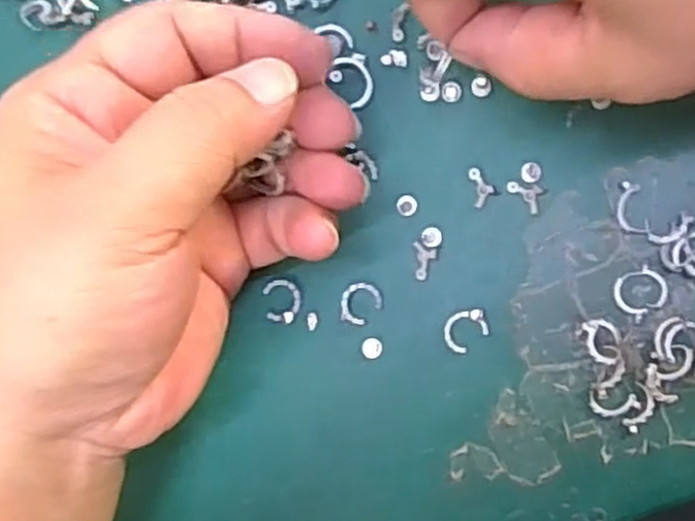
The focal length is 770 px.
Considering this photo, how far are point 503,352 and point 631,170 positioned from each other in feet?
0.217

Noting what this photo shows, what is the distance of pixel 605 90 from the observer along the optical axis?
6.87 inches

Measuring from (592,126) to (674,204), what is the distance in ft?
0.111

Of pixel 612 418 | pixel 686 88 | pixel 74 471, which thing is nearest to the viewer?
pixel 686 88

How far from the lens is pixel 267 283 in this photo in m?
0.240

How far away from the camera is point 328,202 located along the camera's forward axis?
203 mm

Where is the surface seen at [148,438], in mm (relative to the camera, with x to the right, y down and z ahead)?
(-48, 44, 195)

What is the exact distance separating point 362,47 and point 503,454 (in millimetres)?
129

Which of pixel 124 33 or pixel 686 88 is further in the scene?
pixel 124 33

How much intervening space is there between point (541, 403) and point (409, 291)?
5.2cm

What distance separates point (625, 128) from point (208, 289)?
12.8cm

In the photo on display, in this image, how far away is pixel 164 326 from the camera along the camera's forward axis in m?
0.173

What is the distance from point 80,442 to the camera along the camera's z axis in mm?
186

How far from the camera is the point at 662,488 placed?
0.704ft

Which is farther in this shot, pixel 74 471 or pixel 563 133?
pixel 563 133

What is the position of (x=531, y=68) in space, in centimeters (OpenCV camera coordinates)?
(4.5, -4.6, 18.3)

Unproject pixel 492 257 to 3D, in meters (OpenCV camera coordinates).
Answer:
(0.044, -0.001, 0.227)

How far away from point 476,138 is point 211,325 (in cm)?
9.4

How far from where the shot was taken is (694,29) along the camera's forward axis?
0.499 ft

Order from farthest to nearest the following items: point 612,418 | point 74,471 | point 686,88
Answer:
1. point 612,418
2. point 74,471
3. point 686,88

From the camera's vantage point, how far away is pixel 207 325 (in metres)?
0.207

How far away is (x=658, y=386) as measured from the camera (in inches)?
8.44

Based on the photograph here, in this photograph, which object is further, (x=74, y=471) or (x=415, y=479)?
(x=415, y=479)
